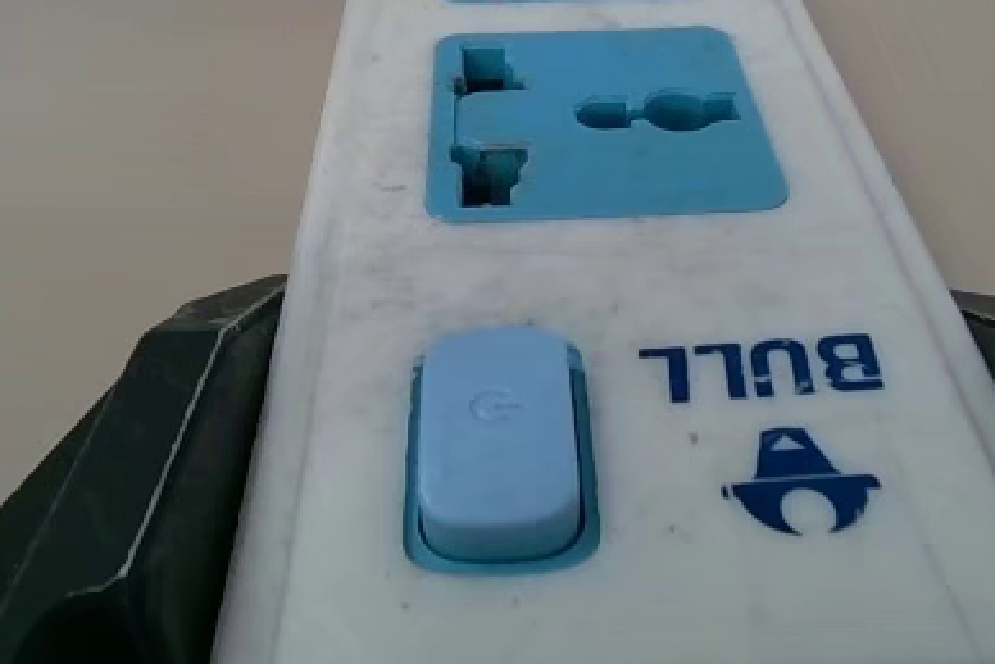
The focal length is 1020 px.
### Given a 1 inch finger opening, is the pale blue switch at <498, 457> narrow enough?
Yes

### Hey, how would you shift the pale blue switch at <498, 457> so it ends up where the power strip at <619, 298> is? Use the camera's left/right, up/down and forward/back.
0.4 inches to the right, 0.4 inches up, 0.6 inches forward

